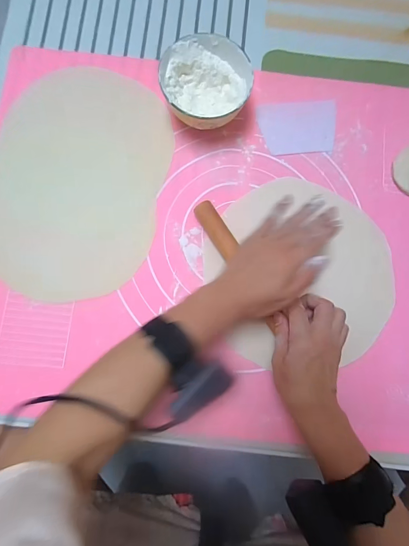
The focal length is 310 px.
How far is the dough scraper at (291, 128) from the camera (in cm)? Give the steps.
Opposite edges: (259, 131), (335, 125)
True size ≈ 11.0 cm
Size in pixels = √((335 - 259)² + (131 - 125)²) = 76 px
Distance from the camera = focal length × true size / size in pixels = 310 × 11.0 / 76 = 44.9 cm
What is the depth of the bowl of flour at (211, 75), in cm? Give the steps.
Opposite edges: (205, 33), (205, 129)
True size ≈ 13.0 cm
Size in pixels = 129 - 33 = 96 px
Distance from the camera = focal length × true size / size in pixels = 310 × 13.0 / 96 = 42.0 cm
